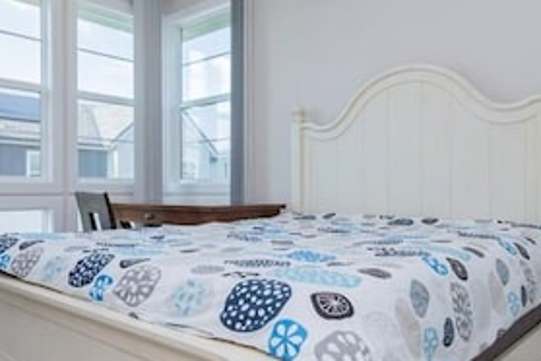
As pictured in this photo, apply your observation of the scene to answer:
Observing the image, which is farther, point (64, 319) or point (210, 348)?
point (64, 319)

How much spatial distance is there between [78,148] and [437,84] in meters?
2.70

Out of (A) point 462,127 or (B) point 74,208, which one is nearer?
(A) point 462,127

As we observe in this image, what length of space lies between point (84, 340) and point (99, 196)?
1939 millimetres

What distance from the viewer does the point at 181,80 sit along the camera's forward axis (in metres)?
4.58

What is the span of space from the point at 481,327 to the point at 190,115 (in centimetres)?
346

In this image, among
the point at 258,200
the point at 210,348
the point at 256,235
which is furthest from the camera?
the point at 258,200

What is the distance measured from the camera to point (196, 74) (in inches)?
176

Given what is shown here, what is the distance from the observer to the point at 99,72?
4184 mm

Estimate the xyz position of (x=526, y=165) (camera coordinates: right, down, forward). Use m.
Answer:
(1.19, -0.06, 2.57)

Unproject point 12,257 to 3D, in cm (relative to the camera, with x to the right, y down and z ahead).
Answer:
(-92, 27, 169)

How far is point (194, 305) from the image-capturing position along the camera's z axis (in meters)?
1.13

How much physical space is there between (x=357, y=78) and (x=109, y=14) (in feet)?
7.45

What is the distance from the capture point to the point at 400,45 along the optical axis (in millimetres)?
3140

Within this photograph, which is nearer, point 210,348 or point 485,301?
point 210,348

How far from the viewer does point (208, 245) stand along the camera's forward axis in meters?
1.73

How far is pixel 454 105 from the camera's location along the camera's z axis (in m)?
2.80

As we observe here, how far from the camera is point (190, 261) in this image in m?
1.36

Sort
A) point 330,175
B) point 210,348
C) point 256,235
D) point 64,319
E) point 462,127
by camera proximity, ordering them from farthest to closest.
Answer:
1. point 330,175
2. point 462,127
3. point 256,235
4. point 64,319
5. point 210,348

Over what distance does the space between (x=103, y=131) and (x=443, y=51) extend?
2722 mm

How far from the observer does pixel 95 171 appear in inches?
163

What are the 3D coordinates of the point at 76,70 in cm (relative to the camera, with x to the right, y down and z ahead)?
(-157, -87, 390)

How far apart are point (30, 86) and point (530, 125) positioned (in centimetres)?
329
